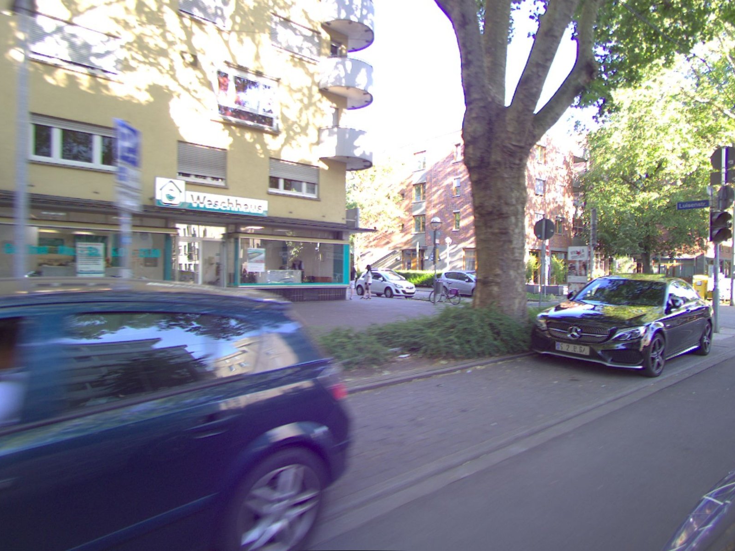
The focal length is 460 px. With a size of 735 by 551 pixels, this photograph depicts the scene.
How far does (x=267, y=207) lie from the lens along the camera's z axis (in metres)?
17.3

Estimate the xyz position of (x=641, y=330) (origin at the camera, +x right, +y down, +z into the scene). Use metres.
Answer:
(3.94, 0.77, 6.73)

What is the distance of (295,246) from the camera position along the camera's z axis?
22.5 meters

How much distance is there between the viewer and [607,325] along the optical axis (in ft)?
22.4

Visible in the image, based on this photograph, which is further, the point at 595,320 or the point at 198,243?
the point at 198,243

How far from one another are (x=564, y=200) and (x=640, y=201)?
6.11 metres

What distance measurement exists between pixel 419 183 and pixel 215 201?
37.8 m

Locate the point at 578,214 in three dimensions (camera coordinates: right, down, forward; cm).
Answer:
(2093, -590, 4607)

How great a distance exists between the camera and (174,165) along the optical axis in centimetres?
1501

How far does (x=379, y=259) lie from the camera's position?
49.1 m

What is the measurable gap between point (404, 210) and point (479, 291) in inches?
1314

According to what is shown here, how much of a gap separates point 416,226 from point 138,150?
41945 millimetres

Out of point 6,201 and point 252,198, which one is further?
point 252,198

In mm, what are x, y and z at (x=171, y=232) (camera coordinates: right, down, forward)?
(-6572, -1382, 14987)

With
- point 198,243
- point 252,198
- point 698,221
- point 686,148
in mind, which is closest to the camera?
point 252,198

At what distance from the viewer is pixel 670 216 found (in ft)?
123

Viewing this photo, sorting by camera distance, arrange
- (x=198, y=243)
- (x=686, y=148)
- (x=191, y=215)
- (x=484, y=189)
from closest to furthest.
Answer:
1. (x=484, y=189)
2. (x=191, y=215)
3. (x=198, y=243)
4. (x=686, y=148)

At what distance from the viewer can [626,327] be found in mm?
7278

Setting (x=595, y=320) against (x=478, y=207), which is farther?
(x=478, y=207)

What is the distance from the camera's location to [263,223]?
17.6 m

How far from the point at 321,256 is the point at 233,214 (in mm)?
6075

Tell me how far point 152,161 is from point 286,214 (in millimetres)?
5190

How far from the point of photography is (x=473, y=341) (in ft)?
24.7
